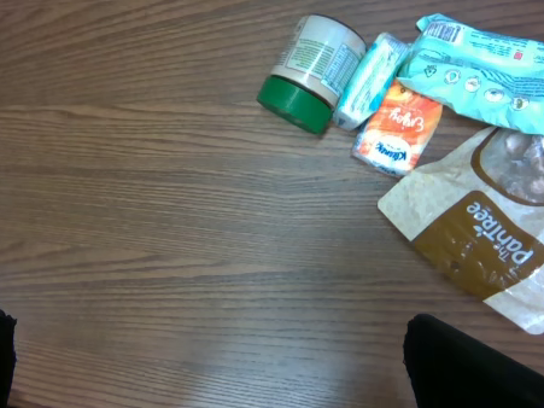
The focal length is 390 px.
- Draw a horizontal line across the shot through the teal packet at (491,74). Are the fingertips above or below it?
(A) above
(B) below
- B
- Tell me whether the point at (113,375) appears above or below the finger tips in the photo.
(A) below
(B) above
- A
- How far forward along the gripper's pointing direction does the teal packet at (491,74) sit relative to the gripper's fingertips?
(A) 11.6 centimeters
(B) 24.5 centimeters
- B
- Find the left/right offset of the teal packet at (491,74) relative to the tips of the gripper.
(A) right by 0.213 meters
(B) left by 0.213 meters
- A
